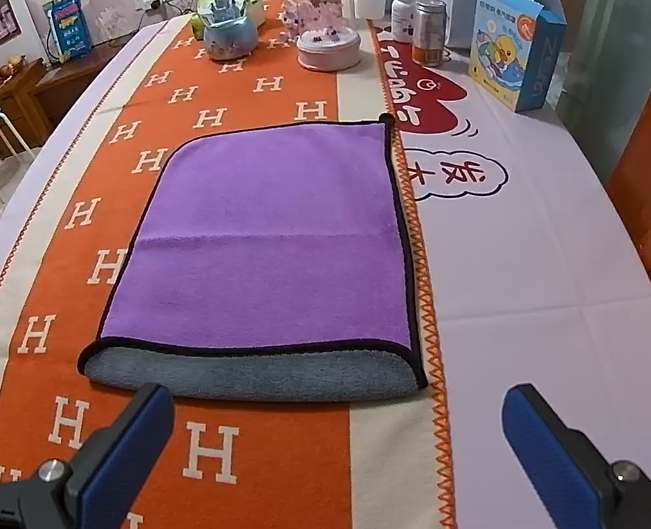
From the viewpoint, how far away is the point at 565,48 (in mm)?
611

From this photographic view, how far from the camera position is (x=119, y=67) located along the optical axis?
0.726 metres

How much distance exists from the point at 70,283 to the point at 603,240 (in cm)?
60.4

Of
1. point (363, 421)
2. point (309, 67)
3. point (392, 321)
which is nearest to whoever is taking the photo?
point (363, 421)

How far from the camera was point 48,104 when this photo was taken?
6.258ft

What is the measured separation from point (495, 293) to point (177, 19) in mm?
1052

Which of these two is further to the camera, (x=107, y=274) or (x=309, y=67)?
(x=309, y=67)

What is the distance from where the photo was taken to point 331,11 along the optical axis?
0.531 metres

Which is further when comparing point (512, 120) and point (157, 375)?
point (512, 120)

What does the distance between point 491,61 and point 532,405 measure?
1.869 feet

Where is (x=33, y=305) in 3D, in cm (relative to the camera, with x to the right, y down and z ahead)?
(-34.4, 4.6, 36.6)

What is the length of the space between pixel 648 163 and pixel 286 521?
0.525 m

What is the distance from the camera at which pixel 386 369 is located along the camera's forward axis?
0.283 meters

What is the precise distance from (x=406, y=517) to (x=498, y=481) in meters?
0.074

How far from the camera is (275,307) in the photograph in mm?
338

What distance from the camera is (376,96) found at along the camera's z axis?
535 millimetres

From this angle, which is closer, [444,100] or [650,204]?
[650,204]

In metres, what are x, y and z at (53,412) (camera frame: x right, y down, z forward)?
(-0.263, 0.140, 0.292)

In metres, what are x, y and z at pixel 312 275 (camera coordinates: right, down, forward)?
(-0.012, 0.010, 0.355)

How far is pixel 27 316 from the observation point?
0.357 metres

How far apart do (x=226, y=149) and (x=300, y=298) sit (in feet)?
0.796

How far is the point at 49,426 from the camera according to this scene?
0.283 meters

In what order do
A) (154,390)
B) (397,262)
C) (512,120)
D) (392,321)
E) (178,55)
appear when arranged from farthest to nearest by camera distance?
1. (178,55)
2. (512,120)
3. (397,262)
4. (392,321)
5. (154,390)
